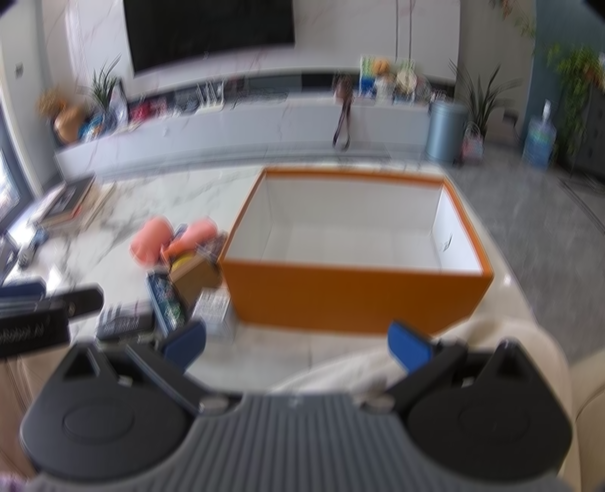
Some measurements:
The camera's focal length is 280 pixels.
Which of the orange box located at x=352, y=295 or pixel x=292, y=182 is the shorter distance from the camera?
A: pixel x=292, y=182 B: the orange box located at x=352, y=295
B: the orange box located at x=352, y=295
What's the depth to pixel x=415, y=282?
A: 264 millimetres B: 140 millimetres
A: 264 millimetres
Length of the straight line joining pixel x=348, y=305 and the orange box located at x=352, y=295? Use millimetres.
17 millimetres.
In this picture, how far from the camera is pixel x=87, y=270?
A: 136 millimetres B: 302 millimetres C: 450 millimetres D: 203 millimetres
C: 450 millimetres
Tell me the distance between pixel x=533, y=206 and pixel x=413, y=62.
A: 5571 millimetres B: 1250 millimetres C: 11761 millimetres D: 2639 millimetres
B: 1250 millimetres
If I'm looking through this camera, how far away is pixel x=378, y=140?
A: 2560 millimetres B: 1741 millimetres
B: 1741 millimetres
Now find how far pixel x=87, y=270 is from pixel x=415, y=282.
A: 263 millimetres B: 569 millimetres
B: 569 millimetres
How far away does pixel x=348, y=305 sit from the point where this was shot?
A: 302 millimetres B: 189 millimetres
A: 302 millimetres
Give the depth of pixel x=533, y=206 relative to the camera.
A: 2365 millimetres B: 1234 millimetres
B: 1234 millimetres
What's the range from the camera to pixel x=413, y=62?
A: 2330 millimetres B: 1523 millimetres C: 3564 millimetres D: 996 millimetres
B: 1523 millimetres
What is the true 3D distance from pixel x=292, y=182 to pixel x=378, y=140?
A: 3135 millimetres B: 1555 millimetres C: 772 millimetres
B: 1555 millimetres
